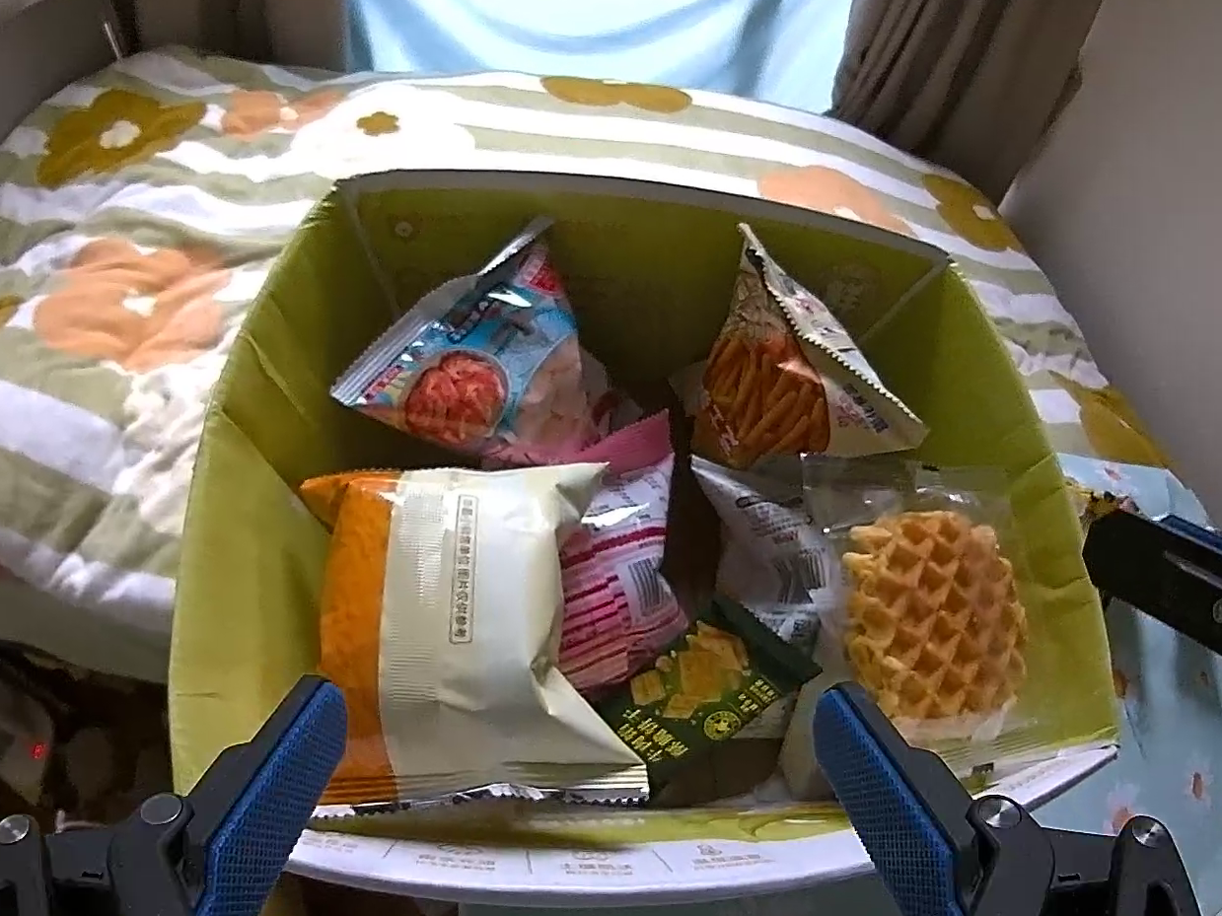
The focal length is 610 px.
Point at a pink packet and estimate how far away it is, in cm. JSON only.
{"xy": [623, 614], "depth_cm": 20.9}
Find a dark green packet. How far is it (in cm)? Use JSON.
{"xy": [722, 672], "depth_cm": 21.4}
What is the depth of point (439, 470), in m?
0.176
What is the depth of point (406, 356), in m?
0.213
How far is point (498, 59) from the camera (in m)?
1.085
